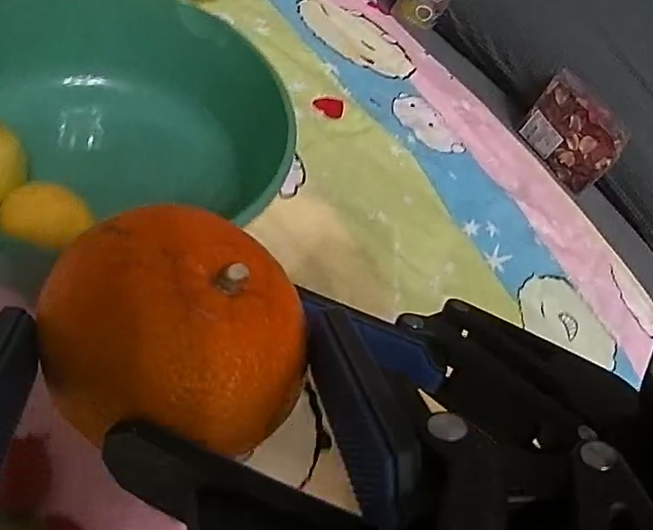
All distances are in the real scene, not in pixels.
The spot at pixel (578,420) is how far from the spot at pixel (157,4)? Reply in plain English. Straight-line distance, the spot at pixel (157,4) to the spot at pixel (578,420): 31.6 cm.
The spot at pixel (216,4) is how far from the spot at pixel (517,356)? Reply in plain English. Straight-line distance, the spot at pixel (517,356) to the spot at pixel (216,4): 45.0 cm.
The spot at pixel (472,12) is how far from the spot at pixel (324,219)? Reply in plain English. Straight-line distance, the spot at pixel (324,219) to the spot at pixel (472,12): 50.6 cm.
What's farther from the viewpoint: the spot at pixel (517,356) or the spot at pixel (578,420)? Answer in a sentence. Of the pair the spot at pixel (517,356) and the spot at pixel (578,420), the one farther out is the spot at pixel (517,356).
